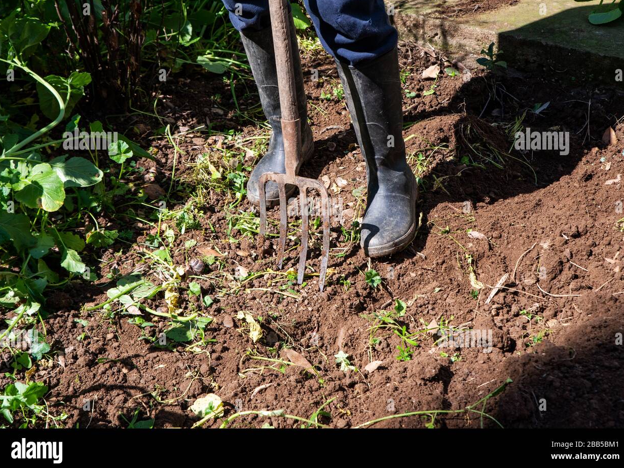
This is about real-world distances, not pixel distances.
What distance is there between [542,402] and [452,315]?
0.50 meters

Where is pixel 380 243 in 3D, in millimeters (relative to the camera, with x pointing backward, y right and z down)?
(-2092, 263, 37)

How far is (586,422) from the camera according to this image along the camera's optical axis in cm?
141

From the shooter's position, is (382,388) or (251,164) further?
(251,164)

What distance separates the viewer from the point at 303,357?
186 centimetres

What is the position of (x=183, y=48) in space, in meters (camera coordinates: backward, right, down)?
(-3.26, -0.77, -1.11)

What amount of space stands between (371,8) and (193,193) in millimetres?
1213

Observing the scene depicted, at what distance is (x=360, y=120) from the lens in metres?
2.09

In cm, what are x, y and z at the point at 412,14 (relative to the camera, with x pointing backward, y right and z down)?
(-330, 61, -133)

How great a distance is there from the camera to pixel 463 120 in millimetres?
2561

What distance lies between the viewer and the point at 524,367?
161 cm

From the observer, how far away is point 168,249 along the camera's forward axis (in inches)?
89.1

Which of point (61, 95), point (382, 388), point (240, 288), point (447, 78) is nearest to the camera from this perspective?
point (382, 388)

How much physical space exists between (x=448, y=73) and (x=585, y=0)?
0.94 m

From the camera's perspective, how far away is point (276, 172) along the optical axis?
2.33 meters

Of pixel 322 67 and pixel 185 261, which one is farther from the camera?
pixel 322 67

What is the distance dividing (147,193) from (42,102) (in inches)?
24.1

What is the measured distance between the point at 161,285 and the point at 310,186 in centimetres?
69

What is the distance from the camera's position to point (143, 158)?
107 inches

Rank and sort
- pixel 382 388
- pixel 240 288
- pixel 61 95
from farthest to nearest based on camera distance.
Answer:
pixel 61 95 > pixel 240 288 > pixel 382 388

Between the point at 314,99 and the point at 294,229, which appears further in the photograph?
the point at 314,99

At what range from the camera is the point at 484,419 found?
152 cm

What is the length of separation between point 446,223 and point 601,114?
105cm
